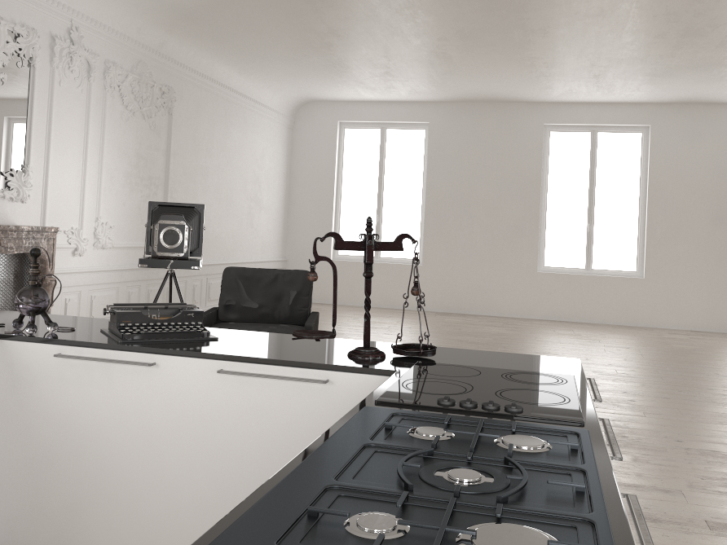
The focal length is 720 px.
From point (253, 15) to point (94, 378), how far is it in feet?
21.8

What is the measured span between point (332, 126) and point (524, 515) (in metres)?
12.8

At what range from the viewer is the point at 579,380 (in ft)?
7.43

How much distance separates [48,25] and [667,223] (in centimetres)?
983

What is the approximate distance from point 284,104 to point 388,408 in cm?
1180

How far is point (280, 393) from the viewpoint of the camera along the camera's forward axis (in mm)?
2376

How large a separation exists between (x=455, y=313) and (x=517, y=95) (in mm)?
3979

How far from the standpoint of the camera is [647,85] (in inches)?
421

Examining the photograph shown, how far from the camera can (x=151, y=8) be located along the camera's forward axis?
319 inches

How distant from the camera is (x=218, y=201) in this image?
10841mm

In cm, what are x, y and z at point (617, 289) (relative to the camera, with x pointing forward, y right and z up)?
(1232, 436, -29)

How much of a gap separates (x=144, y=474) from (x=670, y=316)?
1130cm

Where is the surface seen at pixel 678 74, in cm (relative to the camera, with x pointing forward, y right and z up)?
(995, 447, 281)

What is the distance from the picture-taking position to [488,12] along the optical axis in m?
7.67

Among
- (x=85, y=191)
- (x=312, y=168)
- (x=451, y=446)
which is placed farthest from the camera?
(x=312, y=168)

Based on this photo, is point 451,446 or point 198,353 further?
point 198,353

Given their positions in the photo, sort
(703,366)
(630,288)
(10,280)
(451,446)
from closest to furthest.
(451,446)
(10,280)
(703,366)
(630,288)

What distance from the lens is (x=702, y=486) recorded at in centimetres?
407

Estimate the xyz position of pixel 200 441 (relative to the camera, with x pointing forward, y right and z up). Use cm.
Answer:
(245, -54, -56)

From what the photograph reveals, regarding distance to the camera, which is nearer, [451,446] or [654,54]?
[451,446]

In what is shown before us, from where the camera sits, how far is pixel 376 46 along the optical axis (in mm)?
9320

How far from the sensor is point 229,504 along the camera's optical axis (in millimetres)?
2432

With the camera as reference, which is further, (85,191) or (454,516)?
(85,191)
